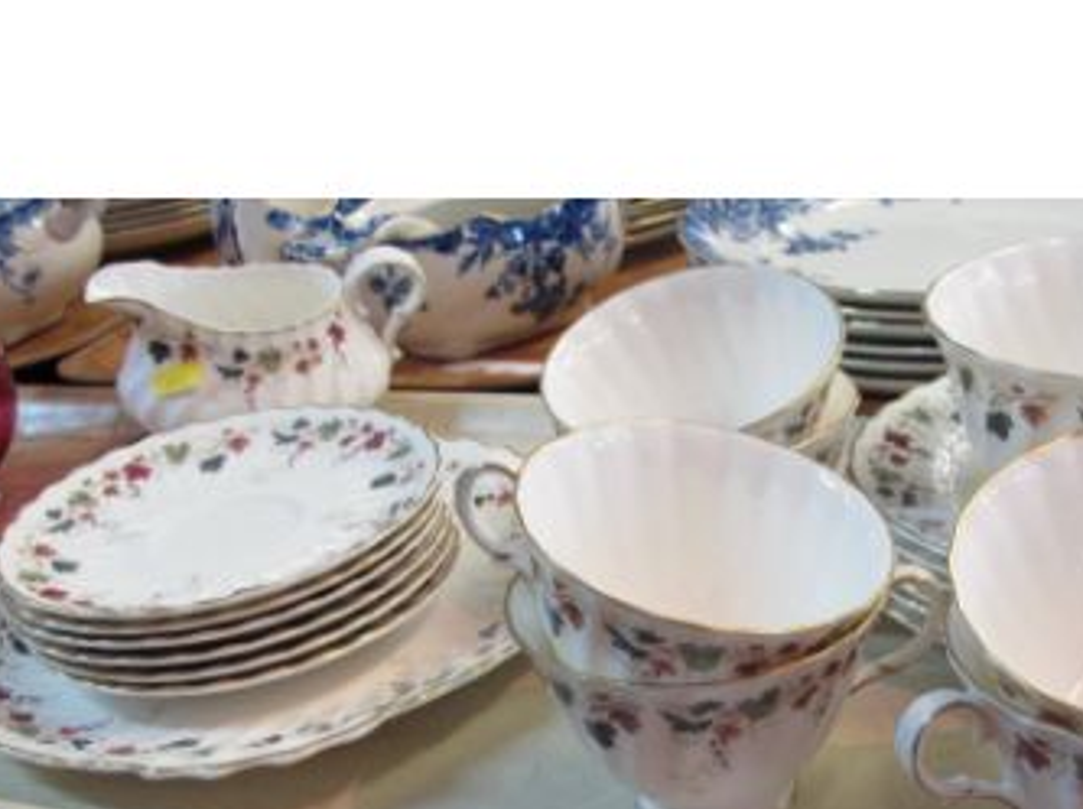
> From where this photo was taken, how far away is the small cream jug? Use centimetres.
Roughly 82.3 cm from the viewpoint.
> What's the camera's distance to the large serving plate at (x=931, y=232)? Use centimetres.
It's 91.6 cm away.
